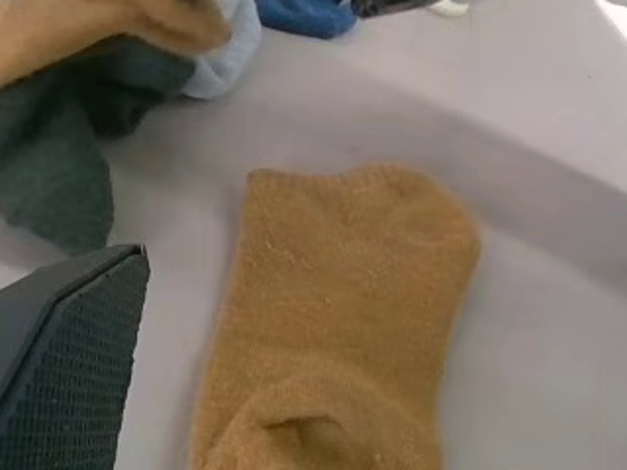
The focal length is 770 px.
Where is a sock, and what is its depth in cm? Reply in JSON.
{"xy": [312, 443], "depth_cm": 21.4}
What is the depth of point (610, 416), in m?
0.27
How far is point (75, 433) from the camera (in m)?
0.08
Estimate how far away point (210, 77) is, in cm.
33.5
